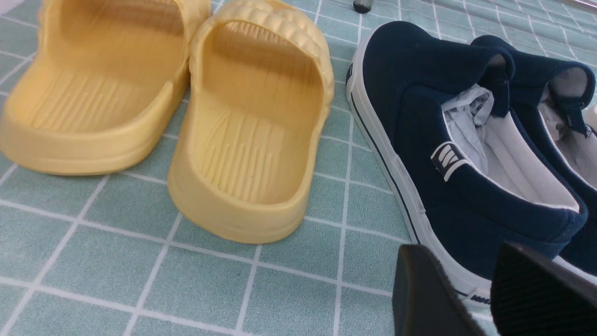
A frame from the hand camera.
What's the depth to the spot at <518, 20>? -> Estimated at 585 millimeters.
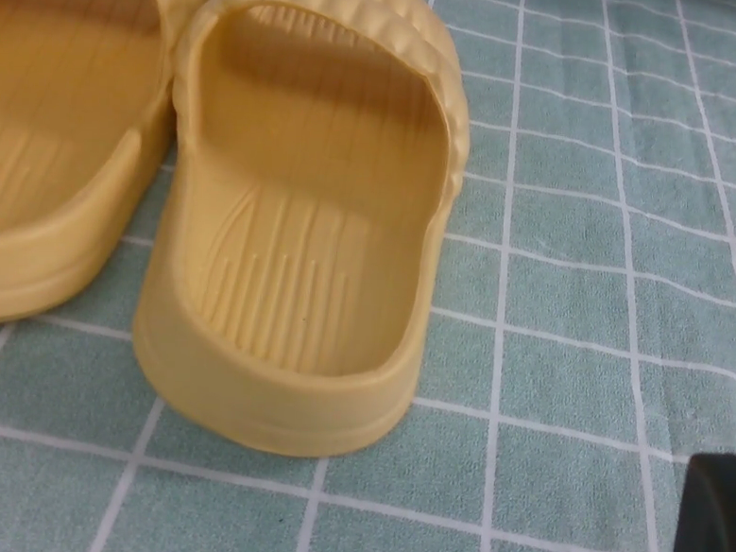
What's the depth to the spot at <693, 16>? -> Estimated at 498 millimeters.
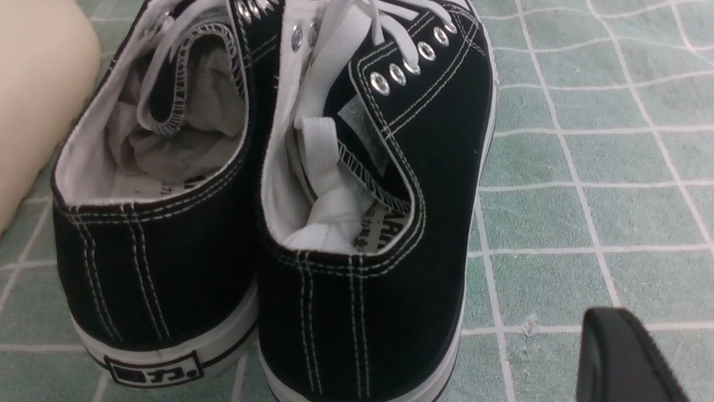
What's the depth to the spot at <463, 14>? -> Estimated at 241 millimeters.
